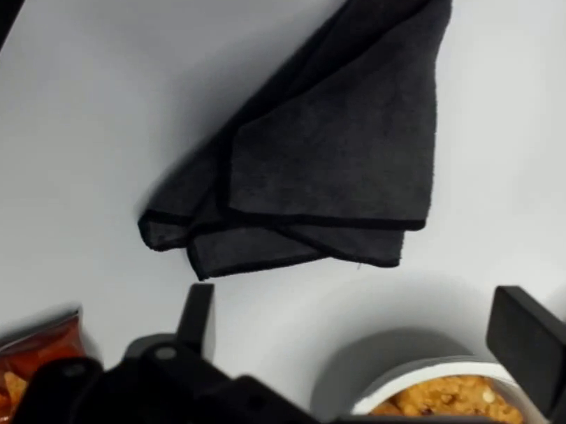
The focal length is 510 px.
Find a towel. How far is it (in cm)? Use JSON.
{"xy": [340, 151], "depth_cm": 25.8}
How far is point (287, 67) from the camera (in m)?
0.289
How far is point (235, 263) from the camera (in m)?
0.320
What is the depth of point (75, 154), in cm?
30.6
